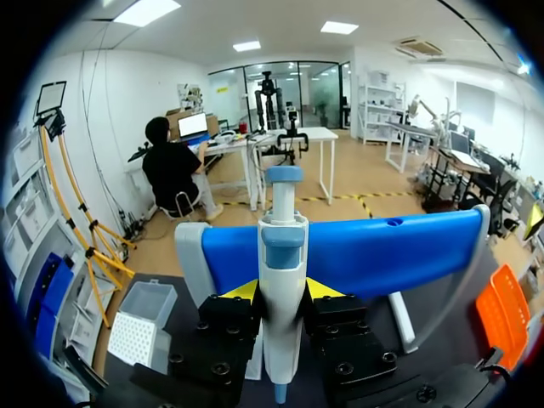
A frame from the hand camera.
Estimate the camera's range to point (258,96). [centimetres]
Its depth is about 239.2 centimetres.
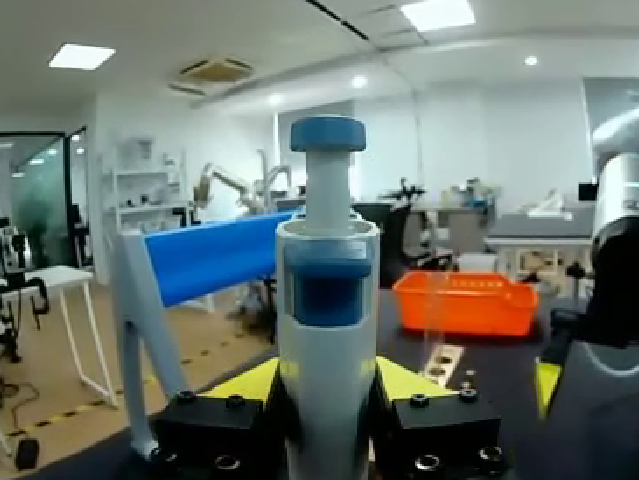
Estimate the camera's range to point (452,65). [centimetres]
Its depth is about 415.2 centimetres.
